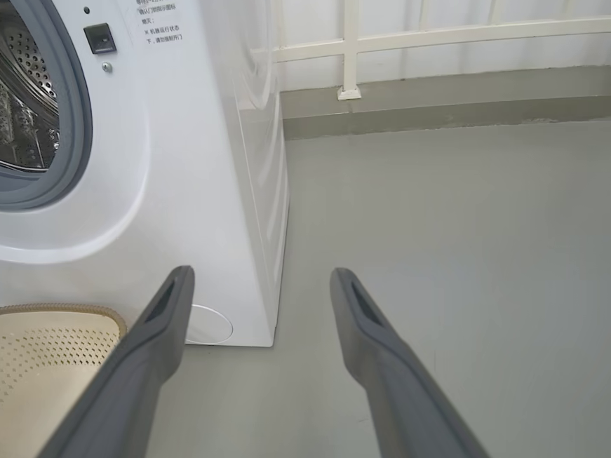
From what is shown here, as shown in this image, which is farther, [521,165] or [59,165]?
[521,165]

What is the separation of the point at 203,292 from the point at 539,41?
1166 mm

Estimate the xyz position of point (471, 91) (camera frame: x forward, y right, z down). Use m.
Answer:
(0.992, 0.445, -0.373)

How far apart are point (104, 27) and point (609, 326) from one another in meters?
0.692

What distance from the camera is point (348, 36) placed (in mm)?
921

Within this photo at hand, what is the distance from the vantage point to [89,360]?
50.4 cm

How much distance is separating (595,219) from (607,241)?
5.8 cm

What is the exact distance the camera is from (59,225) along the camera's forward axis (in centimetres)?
38.5

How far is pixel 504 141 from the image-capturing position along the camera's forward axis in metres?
0.902

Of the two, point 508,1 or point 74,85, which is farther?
point 508,1

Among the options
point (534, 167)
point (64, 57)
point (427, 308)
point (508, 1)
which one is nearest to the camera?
point (64, 57)

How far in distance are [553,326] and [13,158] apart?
0.820m

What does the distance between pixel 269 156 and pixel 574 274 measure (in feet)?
1.657

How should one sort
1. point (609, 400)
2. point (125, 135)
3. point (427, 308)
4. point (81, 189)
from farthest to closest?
point (427, 308) > point (609, 400) > point (81, 189) > point (125, 135)

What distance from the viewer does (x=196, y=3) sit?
0.738 ft

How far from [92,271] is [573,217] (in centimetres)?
80.5

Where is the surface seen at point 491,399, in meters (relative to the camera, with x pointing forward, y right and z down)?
(0.454, 0.223, 0.206)

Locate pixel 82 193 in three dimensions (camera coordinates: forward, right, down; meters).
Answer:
(0.354, -0.251, -0.039)

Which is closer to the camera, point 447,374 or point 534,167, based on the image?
point 447,374

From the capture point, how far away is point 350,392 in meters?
0.465

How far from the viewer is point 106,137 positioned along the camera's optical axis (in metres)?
0.309

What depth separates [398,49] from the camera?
1.045 m

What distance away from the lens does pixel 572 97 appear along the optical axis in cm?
92.4
